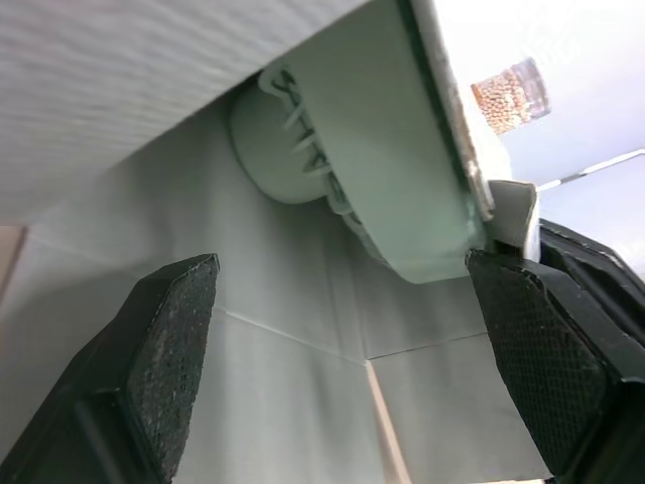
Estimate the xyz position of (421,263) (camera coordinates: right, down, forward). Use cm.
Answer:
(2.5, 0.5, 10.0)

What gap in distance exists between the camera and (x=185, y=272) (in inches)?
3.13

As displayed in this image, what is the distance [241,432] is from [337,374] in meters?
0.068

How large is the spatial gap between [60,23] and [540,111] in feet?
1.429

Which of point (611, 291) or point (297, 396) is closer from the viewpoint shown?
point (611, 291)

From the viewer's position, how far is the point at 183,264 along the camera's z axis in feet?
0.280

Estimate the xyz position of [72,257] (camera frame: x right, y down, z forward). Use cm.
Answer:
(-5.2, 0.3, 8.3)

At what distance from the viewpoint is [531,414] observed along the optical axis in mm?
74

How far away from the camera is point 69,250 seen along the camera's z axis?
0.083 m

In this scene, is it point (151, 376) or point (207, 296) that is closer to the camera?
point (151, 376)

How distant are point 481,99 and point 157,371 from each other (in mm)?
400

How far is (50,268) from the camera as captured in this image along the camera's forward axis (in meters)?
0.078

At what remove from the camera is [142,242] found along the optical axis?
0.328 ft

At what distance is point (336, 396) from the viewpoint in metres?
0.166

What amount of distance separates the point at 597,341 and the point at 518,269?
2.1 cm

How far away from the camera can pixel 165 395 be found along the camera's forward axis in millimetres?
67

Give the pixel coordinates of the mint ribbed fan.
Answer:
[373,151]

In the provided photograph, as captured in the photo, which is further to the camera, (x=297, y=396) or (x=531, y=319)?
(x=297, y=396)
